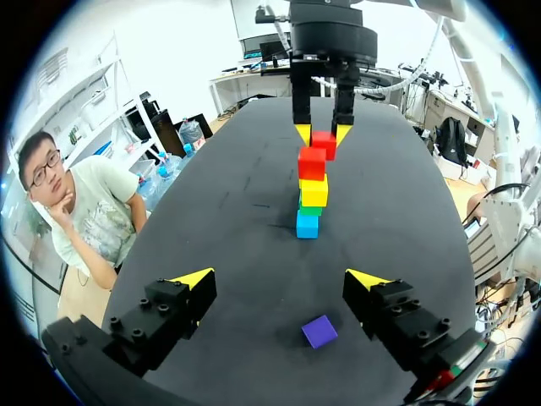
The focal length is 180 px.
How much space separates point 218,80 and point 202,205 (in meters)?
2.755

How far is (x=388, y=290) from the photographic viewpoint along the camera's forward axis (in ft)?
0.204

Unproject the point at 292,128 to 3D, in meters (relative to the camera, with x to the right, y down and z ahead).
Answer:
(0.039, -0.232, 0.489)

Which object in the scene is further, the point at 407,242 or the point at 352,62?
the point at 407,242

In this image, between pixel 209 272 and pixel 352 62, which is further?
pixel 352 62

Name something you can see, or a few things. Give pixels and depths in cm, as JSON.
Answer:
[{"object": "held red cube", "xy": [323, 139], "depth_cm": 20.3}]

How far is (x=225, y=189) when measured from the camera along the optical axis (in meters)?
0.352

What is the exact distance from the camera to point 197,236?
0.286m

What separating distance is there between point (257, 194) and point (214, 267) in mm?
153

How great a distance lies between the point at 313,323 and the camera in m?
0.161

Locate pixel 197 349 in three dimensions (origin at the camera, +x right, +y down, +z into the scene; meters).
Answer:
(-0.110, 0.194, 0.164)

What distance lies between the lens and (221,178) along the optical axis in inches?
14.80

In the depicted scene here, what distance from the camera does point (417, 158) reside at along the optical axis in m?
0.349

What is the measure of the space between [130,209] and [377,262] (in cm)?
84.0

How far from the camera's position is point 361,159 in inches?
14.28

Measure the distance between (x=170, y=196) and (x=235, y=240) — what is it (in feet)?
0.732

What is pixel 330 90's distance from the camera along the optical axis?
7.083 ft

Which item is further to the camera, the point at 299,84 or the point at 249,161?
the point at 249,161
